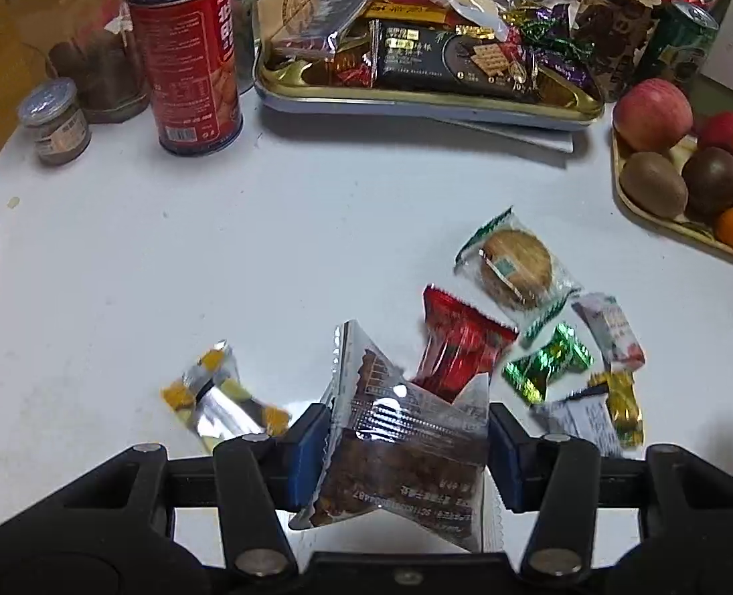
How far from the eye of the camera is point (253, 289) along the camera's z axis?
0.321 meters

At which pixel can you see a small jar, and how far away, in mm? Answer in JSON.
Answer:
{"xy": [55, 121], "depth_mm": 333}

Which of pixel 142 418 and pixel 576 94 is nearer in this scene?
pixel 142 418

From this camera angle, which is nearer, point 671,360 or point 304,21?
point 671,360

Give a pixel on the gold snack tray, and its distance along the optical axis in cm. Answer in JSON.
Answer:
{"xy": [426, 97], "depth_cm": 35.6}

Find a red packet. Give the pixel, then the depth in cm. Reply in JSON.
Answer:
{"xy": [460, 341], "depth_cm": 27.0}

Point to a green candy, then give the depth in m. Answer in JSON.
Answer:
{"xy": [547, 365], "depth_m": 0.292}

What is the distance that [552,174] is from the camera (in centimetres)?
39.6

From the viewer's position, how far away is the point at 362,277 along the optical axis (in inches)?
13.02

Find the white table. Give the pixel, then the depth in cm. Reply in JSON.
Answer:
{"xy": [272, 238], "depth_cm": 34.3}

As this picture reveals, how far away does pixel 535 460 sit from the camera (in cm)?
10.0

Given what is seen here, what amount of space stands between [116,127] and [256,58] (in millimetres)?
147

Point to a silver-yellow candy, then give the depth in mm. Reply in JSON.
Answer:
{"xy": [215, 398], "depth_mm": 264}

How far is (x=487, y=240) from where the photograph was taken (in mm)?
325

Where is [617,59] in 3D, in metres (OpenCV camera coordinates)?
(0.246, -0.240, 0.412)

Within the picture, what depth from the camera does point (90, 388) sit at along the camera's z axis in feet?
0.911

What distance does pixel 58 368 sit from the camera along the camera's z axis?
28.2cm

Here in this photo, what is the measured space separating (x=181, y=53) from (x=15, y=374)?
9.58 inches

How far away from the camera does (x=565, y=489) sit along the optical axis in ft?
0.252

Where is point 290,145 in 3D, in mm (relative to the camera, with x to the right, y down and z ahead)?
(-63, -123, 389)

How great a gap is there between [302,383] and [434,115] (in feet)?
0.768

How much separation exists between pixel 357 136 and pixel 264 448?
13.31 inches

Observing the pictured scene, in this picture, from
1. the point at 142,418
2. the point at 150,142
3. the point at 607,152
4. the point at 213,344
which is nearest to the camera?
the point at 142,418
